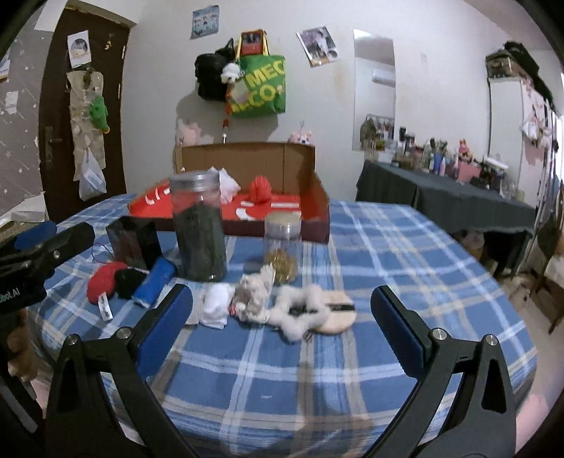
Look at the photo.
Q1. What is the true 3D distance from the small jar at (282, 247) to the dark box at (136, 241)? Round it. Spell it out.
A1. eighteen centimetres

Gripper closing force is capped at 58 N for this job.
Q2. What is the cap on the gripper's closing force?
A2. The closing force is capped at 58 N.

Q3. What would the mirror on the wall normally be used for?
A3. Seeing your reflection

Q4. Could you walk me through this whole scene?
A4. A table with a blue and white striped cloth holds an open box with a red inside, a couple of jars and a row of small items. Behind it are a pale wall with pictures, hanging bags and a mirror, with a dark door on the left and a dark-covered table crowded with bottles on the right. Black gripper parts with blue pads reach in from the lower edges.

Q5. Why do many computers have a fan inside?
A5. The fan moves air through the computer to keep its parts from overheating.

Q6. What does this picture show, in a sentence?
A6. It shows a robot gripper in front of a striped-cloth table of assorted small objects in a cluttered room.

